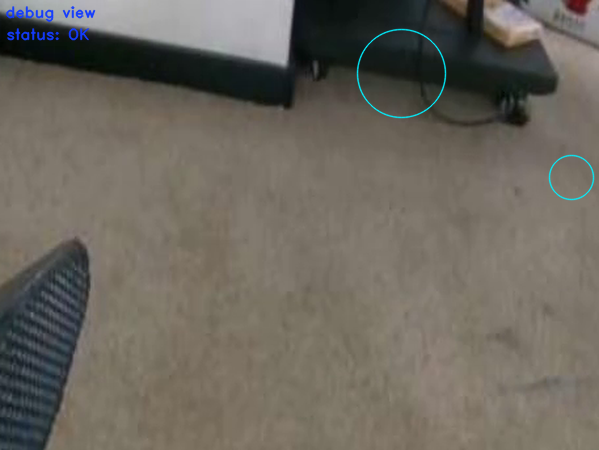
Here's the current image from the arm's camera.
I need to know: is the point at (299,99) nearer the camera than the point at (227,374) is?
no
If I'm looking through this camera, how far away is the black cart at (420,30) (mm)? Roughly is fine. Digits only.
1002
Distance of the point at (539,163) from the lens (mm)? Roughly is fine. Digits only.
947
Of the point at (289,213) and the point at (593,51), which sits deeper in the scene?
point at (593,51)
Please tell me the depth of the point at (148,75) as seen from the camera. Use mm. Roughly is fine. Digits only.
915
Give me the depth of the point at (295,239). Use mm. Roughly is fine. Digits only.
742
